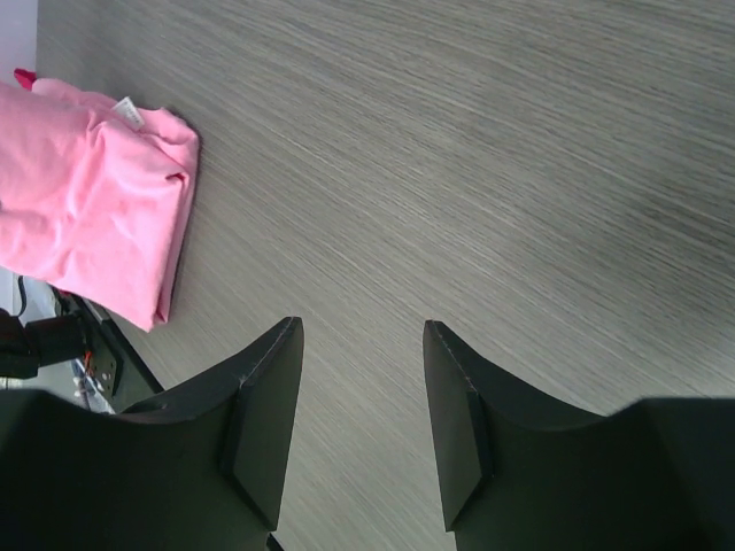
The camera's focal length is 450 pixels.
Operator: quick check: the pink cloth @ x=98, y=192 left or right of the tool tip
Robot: left
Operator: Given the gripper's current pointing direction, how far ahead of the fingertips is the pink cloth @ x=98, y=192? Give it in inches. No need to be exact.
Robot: 10 inches
